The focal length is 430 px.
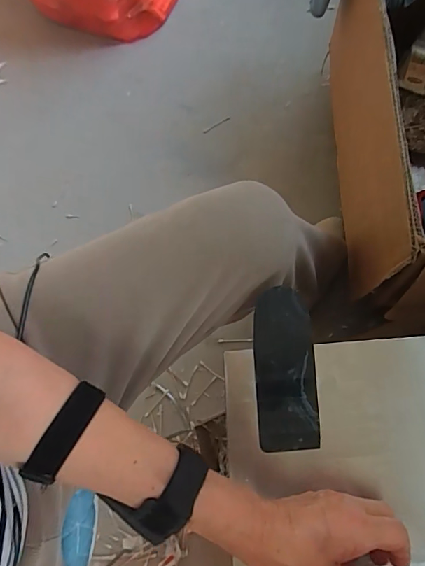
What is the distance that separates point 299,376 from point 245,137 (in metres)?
0.747

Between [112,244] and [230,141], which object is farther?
[230,141]

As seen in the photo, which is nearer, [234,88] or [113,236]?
[113,236]

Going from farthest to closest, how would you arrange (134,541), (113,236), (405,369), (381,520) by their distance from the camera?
(134,541) > (113,236) > (405,369) > (381,520)

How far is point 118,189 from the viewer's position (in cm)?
105.9

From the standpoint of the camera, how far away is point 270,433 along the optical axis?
1.385ft

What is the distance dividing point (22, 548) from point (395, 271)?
1.623 feet

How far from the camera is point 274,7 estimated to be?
1.089 metres

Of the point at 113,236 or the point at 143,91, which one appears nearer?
the point at 113,236

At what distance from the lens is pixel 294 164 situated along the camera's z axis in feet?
3.253

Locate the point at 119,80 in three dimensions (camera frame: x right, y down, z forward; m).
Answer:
(-0.218, -0.503, 1.112)

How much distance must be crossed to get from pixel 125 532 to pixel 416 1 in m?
1.132

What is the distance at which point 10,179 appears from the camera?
1.089m

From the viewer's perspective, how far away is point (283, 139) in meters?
1.008

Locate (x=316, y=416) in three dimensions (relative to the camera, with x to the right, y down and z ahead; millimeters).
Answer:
(107, 135, 417)

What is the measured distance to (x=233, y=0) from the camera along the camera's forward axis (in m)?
1.098

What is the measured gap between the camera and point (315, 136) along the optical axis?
3.251 ft

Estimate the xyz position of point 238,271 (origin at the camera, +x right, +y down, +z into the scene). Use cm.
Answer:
(2.9, -1.1, 42.8)

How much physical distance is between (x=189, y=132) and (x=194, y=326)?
0.738m

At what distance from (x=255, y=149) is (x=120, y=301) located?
0.719 m

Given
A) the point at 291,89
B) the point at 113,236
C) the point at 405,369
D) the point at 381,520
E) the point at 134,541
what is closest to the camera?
the point at 381,520

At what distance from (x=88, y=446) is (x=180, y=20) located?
1.151 metres

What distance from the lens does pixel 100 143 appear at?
42.06 inches
